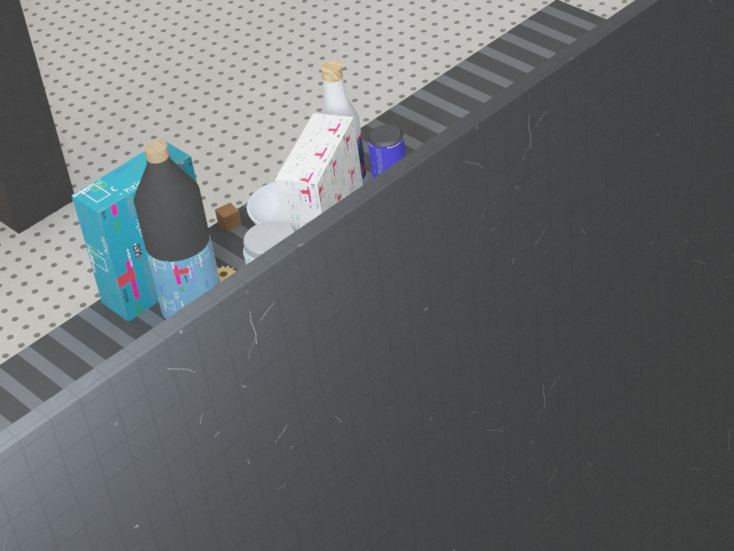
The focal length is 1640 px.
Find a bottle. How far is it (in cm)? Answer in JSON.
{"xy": [173, 230], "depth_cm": 213.8}
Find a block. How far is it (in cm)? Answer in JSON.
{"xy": [227, 217], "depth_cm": 244.6}
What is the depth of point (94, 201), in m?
2.219
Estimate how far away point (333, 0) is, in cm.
455.9
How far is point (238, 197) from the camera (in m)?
3.911
